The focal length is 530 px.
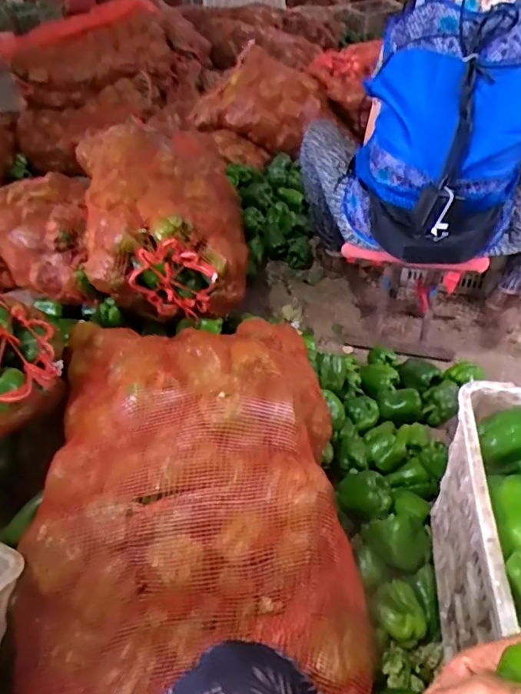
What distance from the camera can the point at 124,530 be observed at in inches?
29.97

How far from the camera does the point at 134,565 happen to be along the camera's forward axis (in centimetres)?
77.2

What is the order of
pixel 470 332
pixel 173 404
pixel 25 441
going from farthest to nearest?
pixel 470 332, pixel 25 441, pixel 173 404

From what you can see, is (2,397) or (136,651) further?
(2,397)

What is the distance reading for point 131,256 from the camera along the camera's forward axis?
136.1cm

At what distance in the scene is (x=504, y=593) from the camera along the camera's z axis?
51.6 cm

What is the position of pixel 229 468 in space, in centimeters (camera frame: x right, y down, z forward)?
(-4.6, 18.2, 79.4)

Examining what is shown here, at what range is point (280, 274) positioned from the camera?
1.968 metres

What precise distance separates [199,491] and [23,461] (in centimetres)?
68.9

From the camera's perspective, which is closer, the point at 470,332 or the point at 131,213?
the point at 131,213

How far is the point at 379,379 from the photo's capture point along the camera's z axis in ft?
4.396

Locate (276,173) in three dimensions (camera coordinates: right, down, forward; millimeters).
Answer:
(67, -743, 2271)

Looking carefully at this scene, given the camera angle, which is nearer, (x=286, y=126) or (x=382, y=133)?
(x=382, y=133)

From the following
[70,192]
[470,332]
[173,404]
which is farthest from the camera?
[70,192]

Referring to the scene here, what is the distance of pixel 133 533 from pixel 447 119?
36.86 inches

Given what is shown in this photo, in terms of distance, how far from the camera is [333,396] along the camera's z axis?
1.175 metres

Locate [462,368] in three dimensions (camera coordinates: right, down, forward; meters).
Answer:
(0.514, 0.054, 1.355)

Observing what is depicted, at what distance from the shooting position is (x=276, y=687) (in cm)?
36.8

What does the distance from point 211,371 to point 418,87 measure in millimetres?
675

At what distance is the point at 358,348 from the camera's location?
159.7cm

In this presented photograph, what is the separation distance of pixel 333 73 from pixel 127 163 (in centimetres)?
104.5

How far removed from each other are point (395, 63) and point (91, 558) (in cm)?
102.3

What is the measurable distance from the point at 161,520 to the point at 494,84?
38.65 inches
